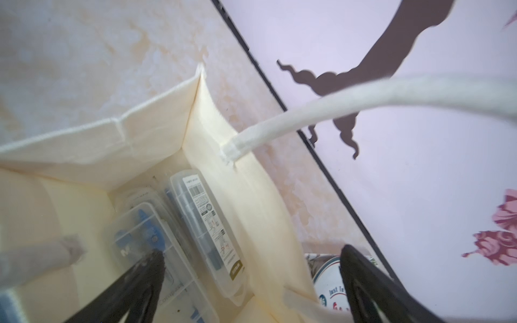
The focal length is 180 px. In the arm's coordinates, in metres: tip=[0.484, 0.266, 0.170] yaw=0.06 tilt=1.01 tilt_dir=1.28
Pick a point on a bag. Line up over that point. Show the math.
Bag: pixel (78, 160)
Spot straight below the gripper: (200, 254)
Offset right in the picture ≈ -0.097 m
Offset up in the picture ≈ 0.047 m
Picture right, in the arm's axes = (cos(yaw), sin(yaw)) = (cos(0.06), sin(0.06)) = (0.998, 0.060)
Picture up, in the arm's axes = (-sin(yaw), cos(yaw)) = (-0.060, 0.998)
Move = offset right * picture right + offset up * picture up = -0.097 * (0.998, 0.060) + 0.047 * (-0.060, 0.998) = (-0.100, 0.041) m
Goal = tip + move = (0.484, 0.266) + (-0.100, 0.041) = (0.384, 0.307) m
Distance to move = sqrt((-0.100)^2 + 0.041^2) = 0.108 m
Already lined up (within 0.02 m)? 0.108 >= 0.02, so no
